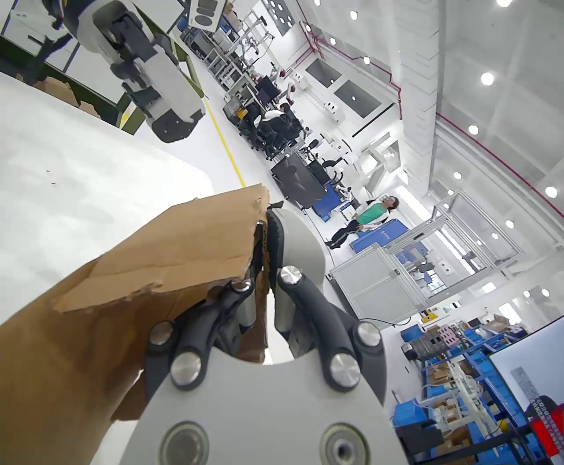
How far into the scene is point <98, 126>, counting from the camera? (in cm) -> It's 43.6 cm away.
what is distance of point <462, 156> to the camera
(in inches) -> Roughly 182.7 in.
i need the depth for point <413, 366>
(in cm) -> Depth: 425.9 cm.
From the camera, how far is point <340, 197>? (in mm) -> Estimated at 5652 mm.
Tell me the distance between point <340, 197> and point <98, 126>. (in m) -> Somewhere around 5.666 m.
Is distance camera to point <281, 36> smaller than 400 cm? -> No
